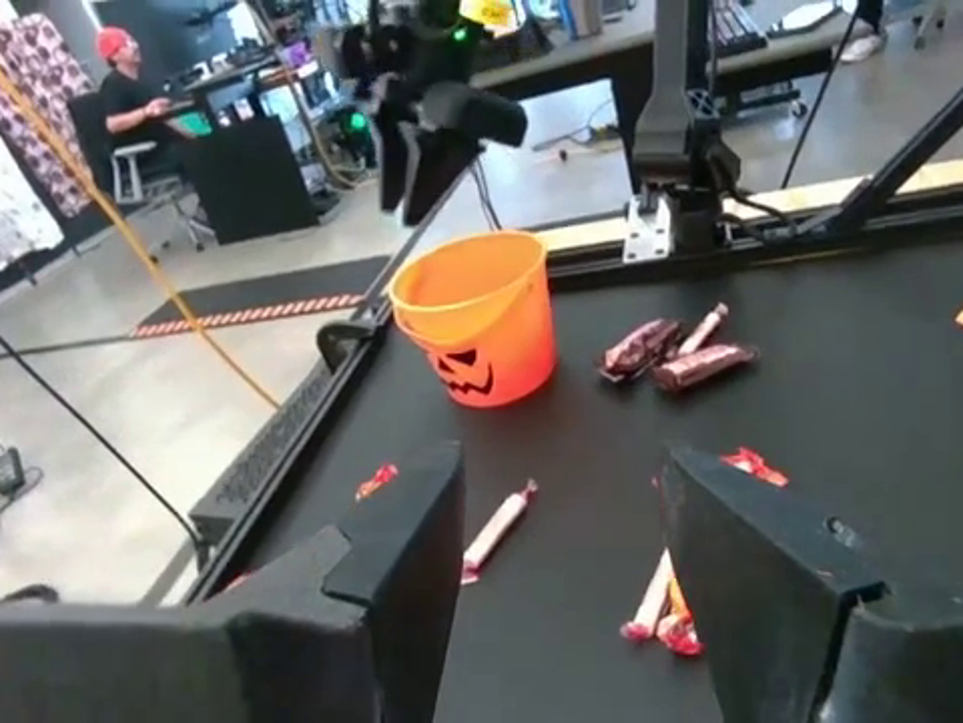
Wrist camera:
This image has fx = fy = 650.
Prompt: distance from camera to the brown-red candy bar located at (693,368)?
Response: Roughly 0.533 m

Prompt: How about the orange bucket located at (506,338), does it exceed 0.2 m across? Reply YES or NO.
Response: NO

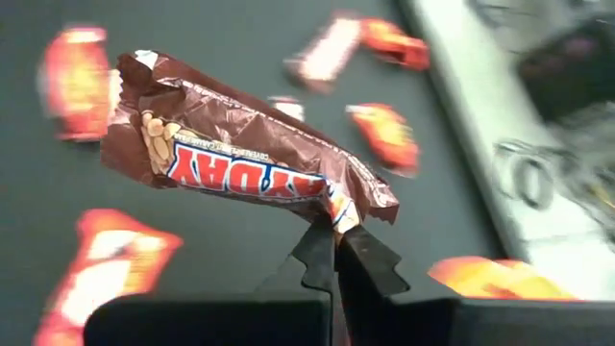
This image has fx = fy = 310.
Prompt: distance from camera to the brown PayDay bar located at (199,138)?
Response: Roughly 0.100 m

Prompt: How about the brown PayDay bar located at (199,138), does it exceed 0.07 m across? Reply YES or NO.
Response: NO

